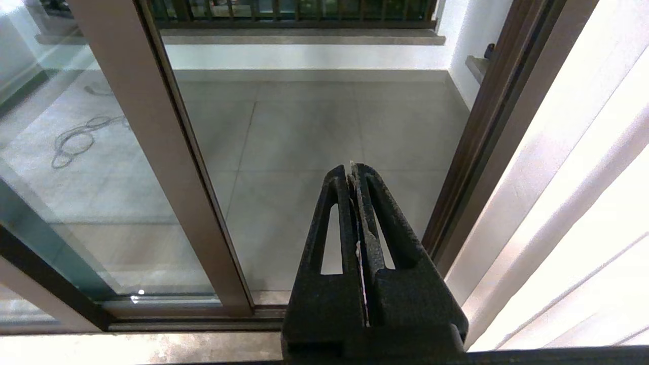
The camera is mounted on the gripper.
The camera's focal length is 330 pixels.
Input: Let me know the depth of pixel 457,286. [centimeters] Roughly is fine. Reply in plain English.
Output: Pixel 457,286 sits 84 centimetres from the camera.
Input: What distance separates pixel 456,279 from the camera? [centimeters] Roughly is fine. Reply in plain English.
Output: The distance from the camera to pixel 456,279 comes out to 84 centimetres.
Input: Could you check if pixel 118,302 is closer to the camera than 80 centimetres?
Output: no
Input: Give the depth of pixel 183,330 relative to the camera. [centimeters] Roughly is fine. Reply in plain English.
Output: In camera coordinates, pixel 183,330 has a depth of 113 centimetres.
Input: Could you estimate how far pixel 475,310 is from the camera? [centimeters] Roughly is fine. Reply in plain English.
Output: Pixel 475,310 appears at a camera distance of 77 centimetres.
Input: Any idea how far pixel 118,302 is from pixel 457,286? [centimeters] Roughly is fine. Reply in plain English.
Output: The estimated distance from pixel 457,286 to pixel 118,302 is 108 centimetres.
